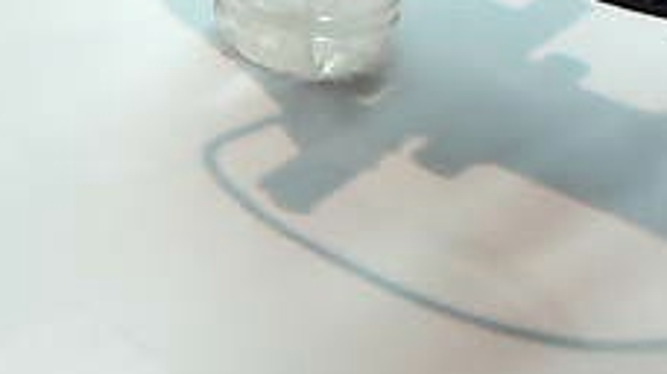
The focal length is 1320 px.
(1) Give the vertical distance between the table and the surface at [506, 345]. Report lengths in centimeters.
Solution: around 0.0 cm
